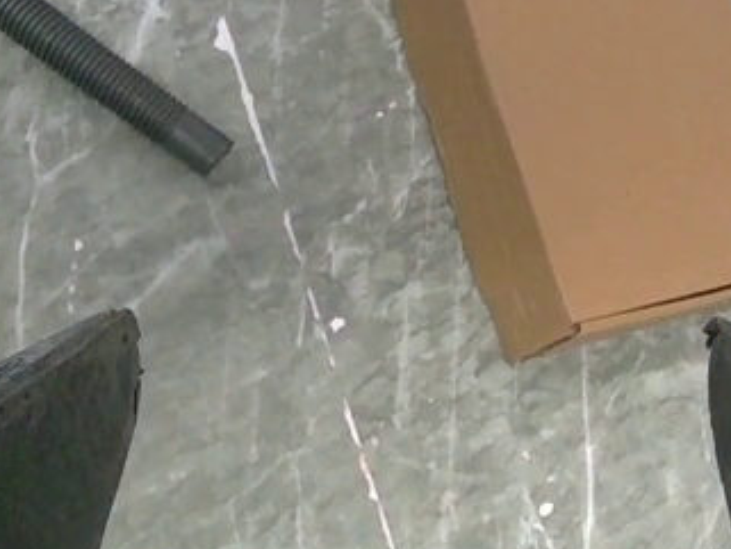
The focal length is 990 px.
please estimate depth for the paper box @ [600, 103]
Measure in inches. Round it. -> 20 inches
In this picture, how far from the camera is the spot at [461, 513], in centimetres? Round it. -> 49 centimetres
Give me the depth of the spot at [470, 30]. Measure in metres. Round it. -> 0.50 metres
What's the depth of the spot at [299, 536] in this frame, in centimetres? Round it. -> 46 centimetres
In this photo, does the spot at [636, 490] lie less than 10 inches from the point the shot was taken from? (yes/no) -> No
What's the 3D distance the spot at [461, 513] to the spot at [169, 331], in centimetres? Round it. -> 17 centimetres
